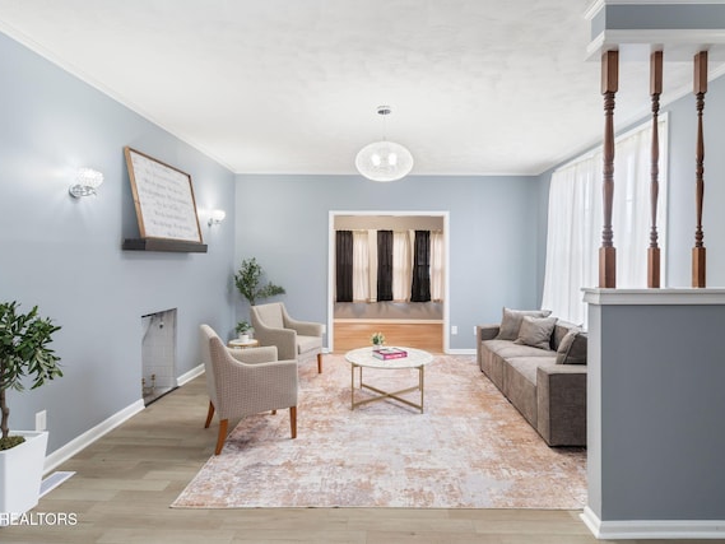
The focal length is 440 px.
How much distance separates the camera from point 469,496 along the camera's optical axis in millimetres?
2484

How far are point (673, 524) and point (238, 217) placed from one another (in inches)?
229

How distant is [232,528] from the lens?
2.20 meters

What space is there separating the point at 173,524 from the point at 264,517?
449 millimetres

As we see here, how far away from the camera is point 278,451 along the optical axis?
3077mm

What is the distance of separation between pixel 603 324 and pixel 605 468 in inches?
28.1

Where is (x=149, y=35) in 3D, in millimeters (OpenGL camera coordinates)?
(-1245, 1388, -2574)

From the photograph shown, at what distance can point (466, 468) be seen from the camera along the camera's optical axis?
282 centimetres

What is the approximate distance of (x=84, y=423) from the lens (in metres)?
3.19

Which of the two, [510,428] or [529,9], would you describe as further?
[510,428]

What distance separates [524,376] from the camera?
12.1 feet

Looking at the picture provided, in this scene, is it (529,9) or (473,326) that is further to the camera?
(473,326)

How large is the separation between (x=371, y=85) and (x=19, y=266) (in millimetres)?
2581

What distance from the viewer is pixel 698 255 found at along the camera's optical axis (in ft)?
7.16

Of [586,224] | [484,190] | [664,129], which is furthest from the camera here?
[484,190]

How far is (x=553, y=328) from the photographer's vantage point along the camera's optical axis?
4669mm

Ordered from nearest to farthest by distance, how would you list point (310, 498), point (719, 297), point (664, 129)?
point (719, 297), point (310, 498), point (664, 129)

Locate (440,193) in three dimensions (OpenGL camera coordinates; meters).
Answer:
(1.14, 1.15, -6.34)

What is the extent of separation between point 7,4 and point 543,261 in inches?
231

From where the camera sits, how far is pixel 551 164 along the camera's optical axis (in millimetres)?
5690

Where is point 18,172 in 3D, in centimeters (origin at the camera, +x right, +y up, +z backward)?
(-203, 59, -260)

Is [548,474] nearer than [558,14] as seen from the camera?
No

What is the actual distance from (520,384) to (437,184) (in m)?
3.44
